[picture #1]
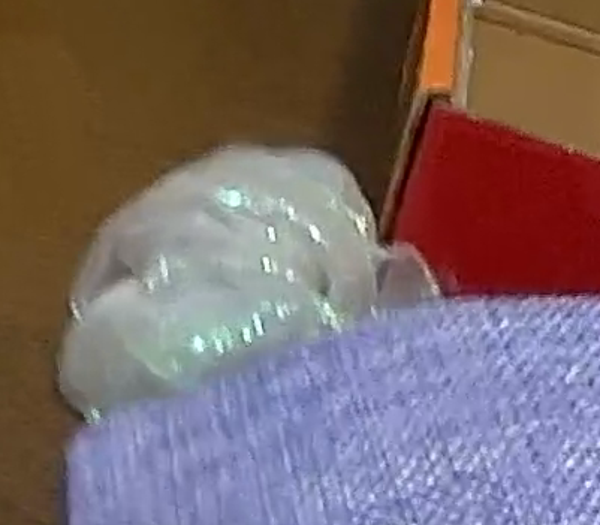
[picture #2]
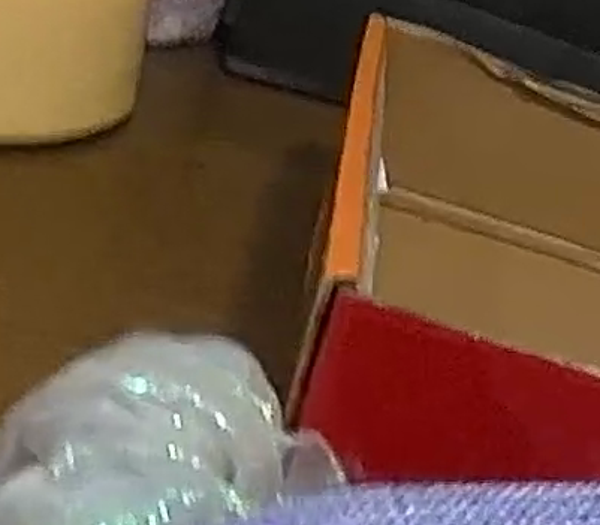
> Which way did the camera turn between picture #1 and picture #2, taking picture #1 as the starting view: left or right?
right
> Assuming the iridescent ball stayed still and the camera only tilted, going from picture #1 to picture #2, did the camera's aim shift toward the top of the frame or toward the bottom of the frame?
toward the top of the frame
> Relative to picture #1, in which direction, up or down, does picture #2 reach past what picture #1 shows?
up
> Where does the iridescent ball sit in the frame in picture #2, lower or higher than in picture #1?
lower
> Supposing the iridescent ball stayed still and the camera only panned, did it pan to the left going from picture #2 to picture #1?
yes
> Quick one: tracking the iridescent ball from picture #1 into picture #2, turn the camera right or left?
left
